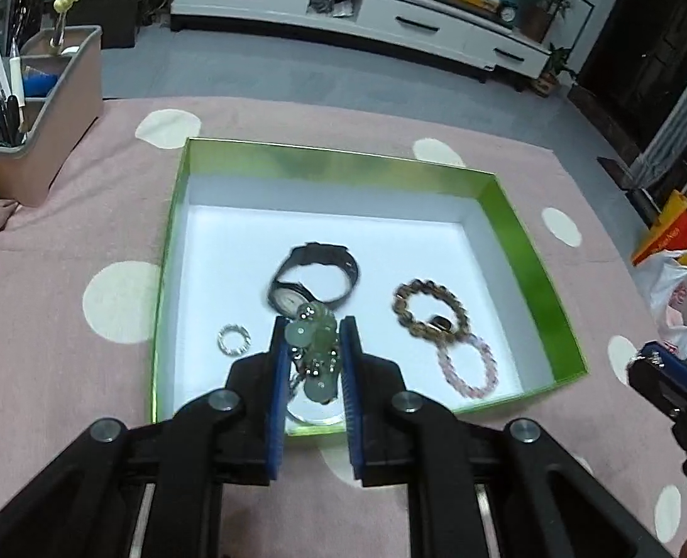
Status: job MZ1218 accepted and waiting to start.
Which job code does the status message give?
The status message gives job code MZ1218.

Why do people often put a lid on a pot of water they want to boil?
A lid keeps the heat in, so the water boils sooner.

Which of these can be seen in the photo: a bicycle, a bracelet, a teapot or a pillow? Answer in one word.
Bracelet

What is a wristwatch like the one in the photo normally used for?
It is normally used for telling the time.

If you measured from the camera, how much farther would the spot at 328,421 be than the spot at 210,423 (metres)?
About 0.173 meters

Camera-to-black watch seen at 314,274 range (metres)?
About 0.305 meters

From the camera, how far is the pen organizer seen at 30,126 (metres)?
About 0.231 meters

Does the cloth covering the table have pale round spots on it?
Yes, the cloth has pale round spots on it.

